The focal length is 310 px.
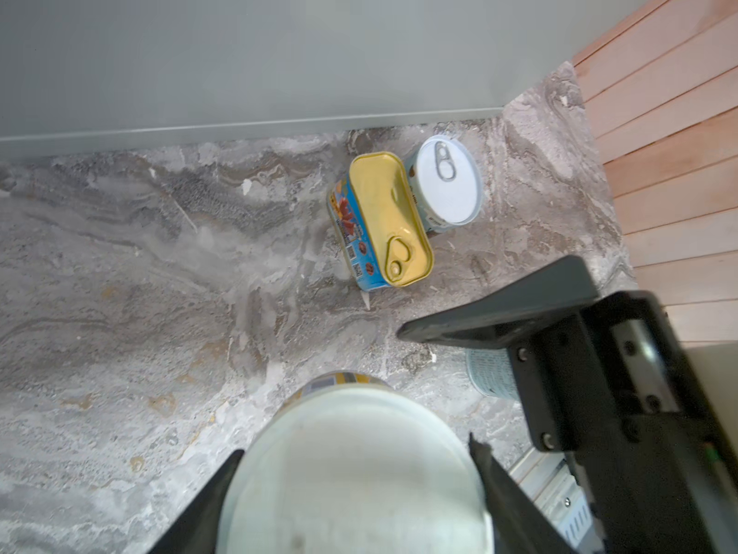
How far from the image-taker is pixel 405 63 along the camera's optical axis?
23.6cm

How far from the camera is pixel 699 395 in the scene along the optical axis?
11.7cm

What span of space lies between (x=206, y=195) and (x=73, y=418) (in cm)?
15.3

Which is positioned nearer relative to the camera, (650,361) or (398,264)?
(650,361)

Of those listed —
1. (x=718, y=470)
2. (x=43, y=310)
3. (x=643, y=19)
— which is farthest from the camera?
(x=643, y=19)

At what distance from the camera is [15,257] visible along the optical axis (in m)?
0.169

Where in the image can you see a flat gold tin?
(384, 218)

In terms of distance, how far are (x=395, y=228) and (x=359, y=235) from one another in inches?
1.20

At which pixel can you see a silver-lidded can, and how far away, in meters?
[447,180], 0.272 meters

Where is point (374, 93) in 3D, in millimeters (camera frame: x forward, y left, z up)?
(260, -4, 141)

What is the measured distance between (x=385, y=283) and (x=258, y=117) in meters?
0.151

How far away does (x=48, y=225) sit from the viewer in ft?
0.587

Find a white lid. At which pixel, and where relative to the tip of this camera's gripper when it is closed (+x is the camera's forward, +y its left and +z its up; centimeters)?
(354,474), offset (-1.9, -0.1, 0.9)

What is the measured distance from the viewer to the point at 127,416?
7.23 inches

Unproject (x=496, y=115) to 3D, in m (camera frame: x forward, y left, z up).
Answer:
(0.423, -0.167, 0.198)

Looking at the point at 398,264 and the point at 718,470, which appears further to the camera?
the point at 398,264

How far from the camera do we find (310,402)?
0.250 ft

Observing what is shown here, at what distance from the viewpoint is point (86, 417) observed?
0.174m

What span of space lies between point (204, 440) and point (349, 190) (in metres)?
0.194

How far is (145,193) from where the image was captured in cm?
20.7
